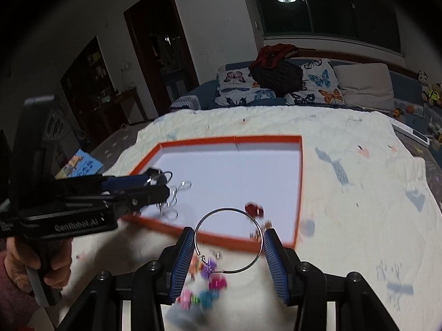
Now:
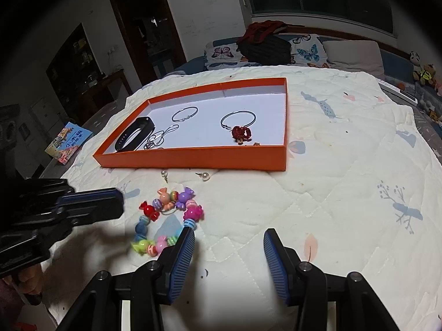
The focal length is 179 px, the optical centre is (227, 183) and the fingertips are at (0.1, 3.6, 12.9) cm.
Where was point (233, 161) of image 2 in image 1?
[245, 247]
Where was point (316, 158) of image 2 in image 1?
[324, 242]
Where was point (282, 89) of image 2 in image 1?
[297, 147]
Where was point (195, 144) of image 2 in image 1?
[208, 210]
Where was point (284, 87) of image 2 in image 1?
[299, 146]
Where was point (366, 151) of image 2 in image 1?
[373, 227]
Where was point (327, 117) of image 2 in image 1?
[340, 184]
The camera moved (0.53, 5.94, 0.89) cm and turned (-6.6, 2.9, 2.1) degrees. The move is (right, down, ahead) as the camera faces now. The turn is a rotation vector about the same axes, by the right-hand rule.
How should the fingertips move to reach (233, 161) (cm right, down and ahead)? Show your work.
Same point in image 1: (245, 247)
Lens distortion: small
Without the rotation = (245, 247) rotated by (6.6, -2.9, -2.1) degrees = (237, 224)
Disparity in y = 224 − 161 = 63 px
Pixels from centre = 224 − 183 = 41 px
Depth = (focal length × move down − pixels from centre × move ahead) ÷ disparity = (179 × 5.94 − 41 × 0.89) ÷ 63 = (1063.26 − 36.49) ÷ 63 = 1026.77 ÷ 63 = 16.3 cm
Right of the camera = (x − centre x) × depth ÷ focal length = (233 − 227) × 16.3 ÷ 179 = 0.5 cm
Down from the camera = (y − centre y) × depth ÷ focal length = (161 − 183) × 16.3 ÷ 179 = -2.0 cm
From the fingertips = (right, down, depth) − fingertips = (0.5, -2.0, 16.3) − (0.1, 3.6, 12.9) = (0.4, -5.6, 3.4) cm
Between the fingers? no
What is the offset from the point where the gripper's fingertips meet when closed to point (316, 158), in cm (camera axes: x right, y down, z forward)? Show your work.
Same point in image 1: (324, 242)
Lens distortion: too large to triangulate
Estimated depth ≈ 15.4 cm
Right of the camera ≈ 8.5 cm
Down from the camera ≈ -2.4 cm
From the fingertips = (right, down, depth) − fingertips = (8.5, -2.4, 15.4) − (0.1, 3.6, 12.9) = (8.4, -6.0, 2.5) cm
Between the fingers? no
